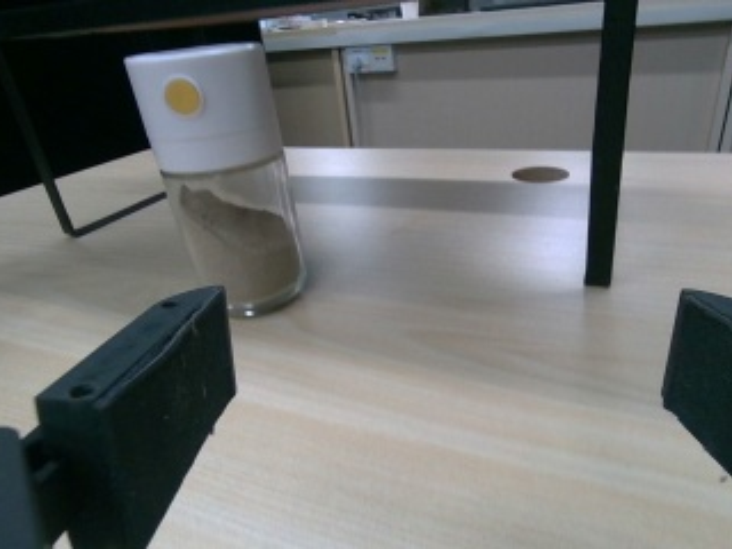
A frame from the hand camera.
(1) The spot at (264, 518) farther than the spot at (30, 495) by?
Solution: The spot at (264, 518) is farther by 15.2 centimeters.
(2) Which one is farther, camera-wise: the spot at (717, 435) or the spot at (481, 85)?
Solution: The spot at (481, 85) is further away.
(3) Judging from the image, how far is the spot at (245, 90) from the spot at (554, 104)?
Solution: roughly 124.4 centimeters
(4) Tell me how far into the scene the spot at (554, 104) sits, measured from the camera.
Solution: Roughly 132.6 centimeters.
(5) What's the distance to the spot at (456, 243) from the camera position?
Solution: Approximately 42.4 centimeters.
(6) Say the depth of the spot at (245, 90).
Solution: Around 28.9 centimeters.
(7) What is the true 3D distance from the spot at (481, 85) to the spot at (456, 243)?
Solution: The distance is about 112.5 centimeters.
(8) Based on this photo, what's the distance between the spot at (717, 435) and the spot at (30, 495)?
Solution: 9.7 centimeters
